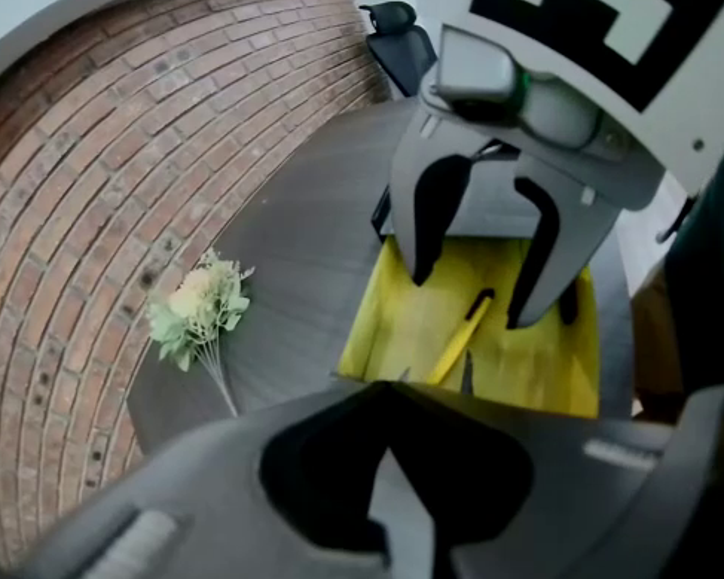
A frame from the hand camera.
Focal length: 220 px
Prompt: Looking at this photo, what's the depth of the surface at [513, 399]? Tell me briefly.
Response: I'd estimate 0.156 m.

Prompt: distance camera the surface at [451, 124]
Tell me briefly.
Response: Close to 0.082 m.

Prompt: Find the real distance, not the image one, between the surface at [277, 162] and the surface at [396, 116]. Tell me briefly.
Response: Roughly 0.410 m in a straight line.

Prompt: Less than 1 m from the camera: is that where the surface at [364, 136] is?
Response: yes

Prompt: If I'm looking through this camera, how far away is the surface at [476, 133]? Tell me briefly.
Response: 0.077 m, roughly.

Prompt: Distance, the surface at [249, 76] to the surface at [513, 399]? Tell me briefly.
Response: Around 0.940 m.

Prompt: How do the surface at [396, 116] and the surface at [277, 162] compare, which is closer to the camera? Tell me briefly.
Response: The surface at [396, 116] is closest.

